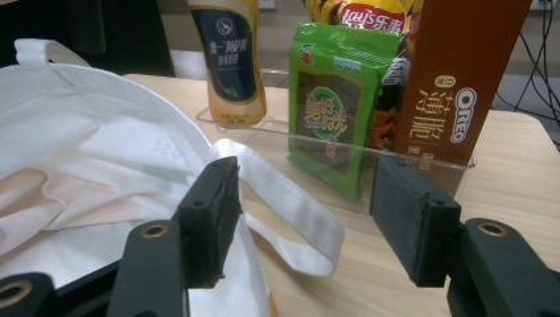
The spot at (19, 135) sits 0.24 m from the camera.
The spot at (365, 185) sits 0.26 m from the camera.
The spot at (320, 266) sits 0.21 m from the camera.
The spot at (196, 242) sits 0.07 m from the camera.
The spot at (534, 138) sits 0.36 m from the camera.
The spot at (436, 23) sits 0.17 m from the camera.
